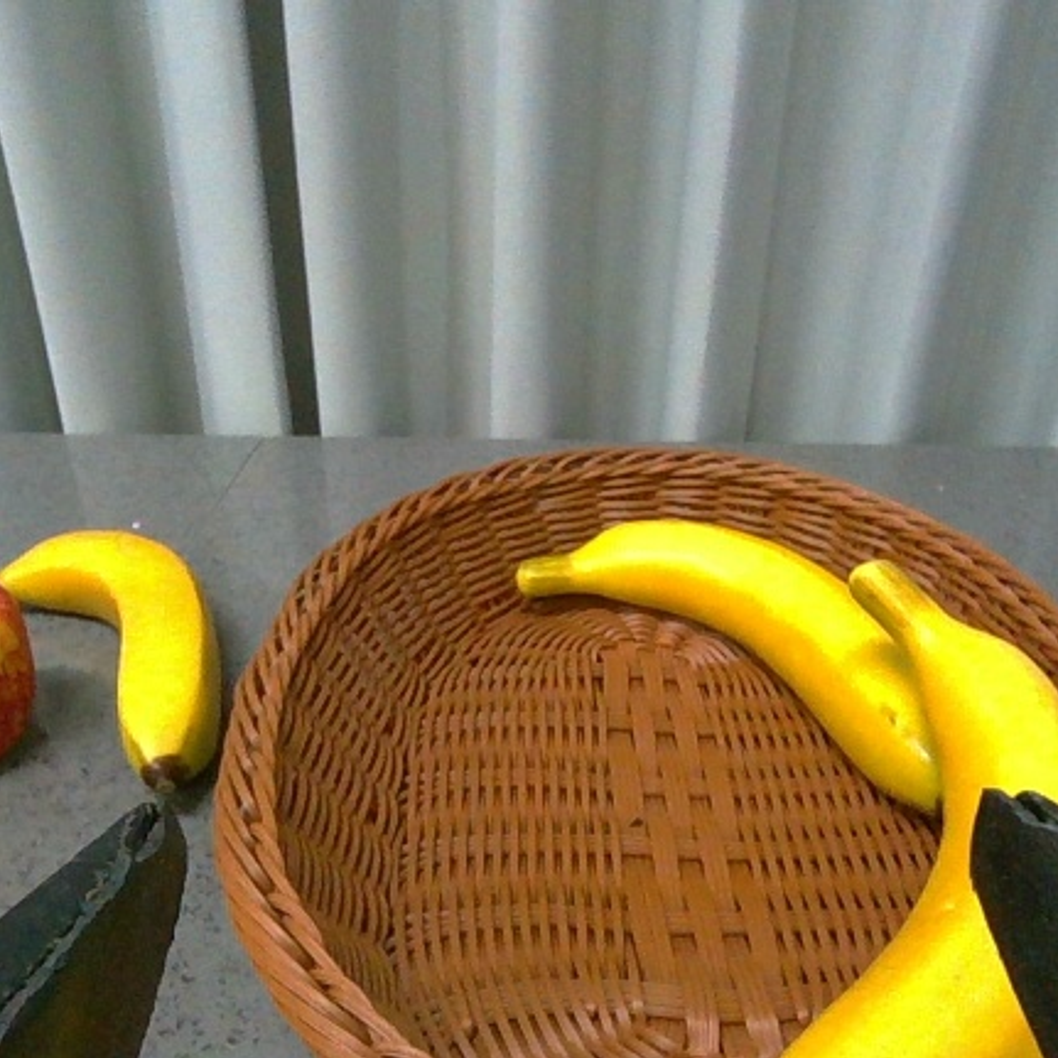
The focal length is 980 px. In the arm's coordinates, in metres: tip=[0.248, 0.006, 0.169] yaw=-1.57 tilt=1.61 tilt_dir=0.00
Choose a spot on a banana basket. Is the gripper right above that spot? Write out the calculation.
Banana basket: pixel (276, 838)
Going straight down, the gripper lands: below the image
Gap right in the image ≈ -0.057 m
Gap up in the image ≈ 0.102 m
Image right, in the arm's axes = (cos(yaw), sin(yaw)) = (cos(-1.57), sin(-1.57)) = (0.001, -1.000)
Image up, in the arm's axes = (-sin(yaw), cos(yaw)) = (1.000, 0.001)
Move = gap right × image right + gap up × image up = -0.057 × (0.001, -1.000) + 0.102 × (1.000, 0.001) = (0.102, 0.057) m
Goal = tip + move = (0.248, 0.006) + (0.102, 0.057) = (0.350, 0.063) m
Distance to move = √(0.102² + 0.057²) = 0.117 m
Lined up (within 0.02 m)? 0.117 ≥ 0.02, so no
